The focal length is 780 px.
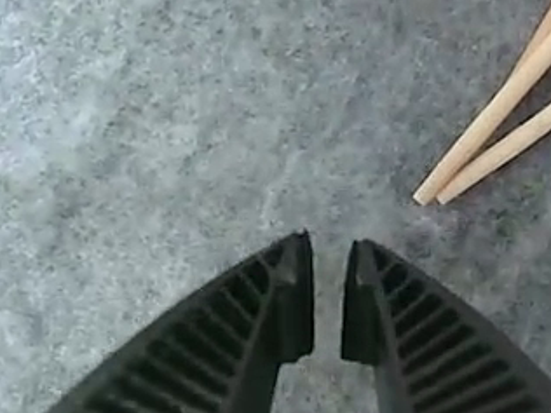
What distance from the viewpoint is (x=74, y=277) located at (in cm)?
25.2

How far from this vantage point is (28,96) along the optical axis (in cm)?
27.5

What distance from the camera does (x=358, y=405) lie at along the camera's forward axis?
8.36 inches

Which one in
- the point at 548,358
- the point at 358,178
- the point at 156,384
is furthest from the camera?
the point at 358,178

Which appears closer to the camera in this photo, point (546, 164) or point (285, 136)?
point (546, 164)

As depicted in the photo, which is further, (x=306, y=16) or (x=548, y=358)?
(x=306, y=16)

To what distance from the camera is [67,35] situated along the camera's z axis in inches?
10.85

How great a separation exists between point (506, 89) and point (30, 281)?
156 mm

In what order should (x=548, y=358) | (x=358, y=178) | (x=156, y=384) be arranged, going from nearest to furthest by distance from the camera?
1. (x=156, y=384)
2. (x=548, y=358)
3. (x=358, y=178)

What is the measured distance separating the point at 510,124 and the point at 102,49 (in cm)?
13.8

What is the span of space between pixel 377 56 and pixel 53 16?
4.69 inches

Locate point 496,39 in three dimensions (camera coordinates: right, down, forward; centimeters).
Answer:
(6.4, -4.8, 22.0)

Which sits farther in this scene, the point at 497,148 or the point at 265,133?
the point at 265,133

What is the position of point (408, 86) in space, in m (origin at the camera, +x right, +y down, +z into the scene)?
(0.039, -0.035, 0.226)

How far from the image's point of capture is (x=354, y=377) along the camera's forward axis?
214 millimetres

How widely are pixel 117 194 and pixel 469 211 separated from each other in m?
0.110

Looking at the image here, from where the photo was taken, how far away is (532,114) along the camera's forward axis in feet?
0.693

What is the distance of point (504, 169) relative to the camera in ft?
0.691

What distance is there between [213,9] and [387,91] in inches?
2.66

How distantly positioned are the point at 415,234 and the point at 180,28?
0.105 metres

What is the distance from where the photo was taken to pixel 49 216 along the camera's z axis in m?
0.261

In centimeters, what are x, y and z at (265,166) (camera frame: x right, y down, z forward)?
(-0.3, -1.2, 23.7)

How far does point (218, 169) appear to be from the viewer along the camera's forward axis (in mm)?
243
